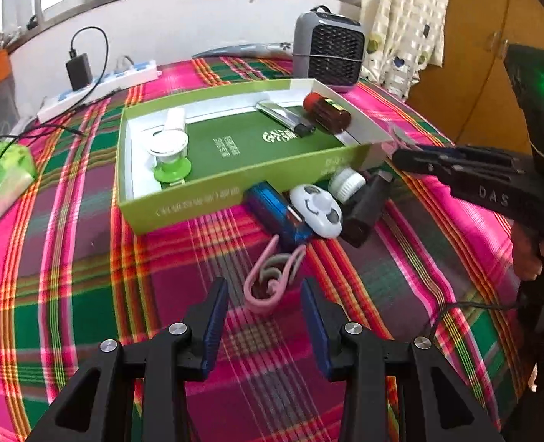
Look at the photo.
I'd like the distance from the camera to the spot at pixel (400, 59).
68.6 cm
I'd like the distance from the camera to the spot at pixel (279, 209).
15.1 cm
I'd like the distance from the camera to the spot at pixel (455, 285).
15.0 cm
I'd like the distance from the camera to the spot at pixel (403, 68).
71.3 cm
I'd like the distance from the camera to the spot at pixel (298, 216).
15.1 cm
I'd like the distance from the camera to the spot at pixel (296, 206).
15.7 cm
